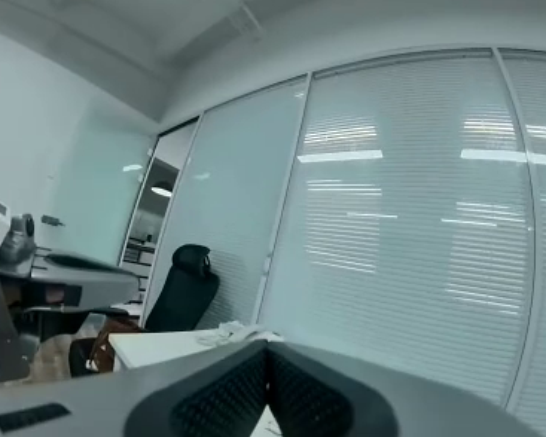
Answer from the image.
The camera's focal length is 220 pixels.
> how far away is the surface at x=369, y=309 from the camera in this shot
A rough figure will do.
About 80 centimeters.
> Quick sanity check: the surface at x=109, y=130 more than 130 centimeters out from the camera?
yes
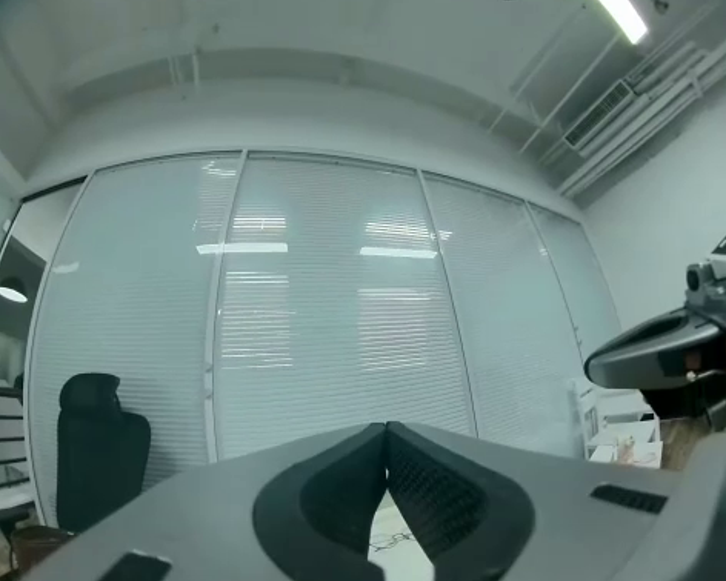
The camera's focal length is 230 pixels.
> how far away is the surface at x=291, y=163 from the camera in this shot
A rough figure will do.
About 134 centimeters.
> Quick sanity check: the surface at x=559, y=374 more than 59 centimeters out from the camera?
yes
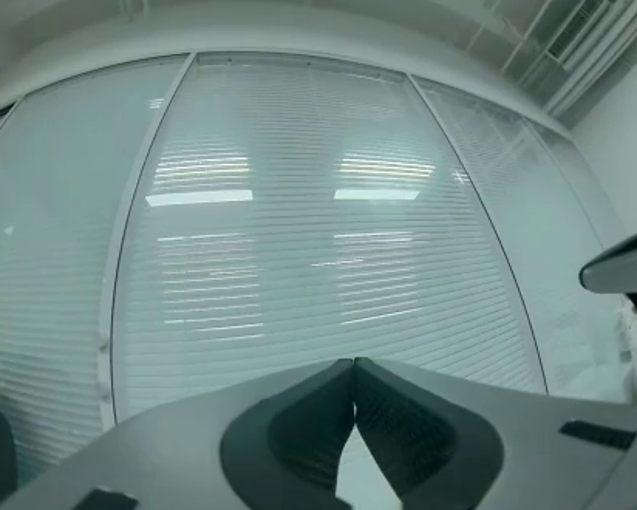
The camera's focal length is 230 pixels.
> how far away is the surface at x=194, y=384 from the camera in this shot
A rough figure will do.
About 42 centimeters.
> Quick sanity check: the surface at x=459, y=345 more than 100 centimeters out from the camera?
no
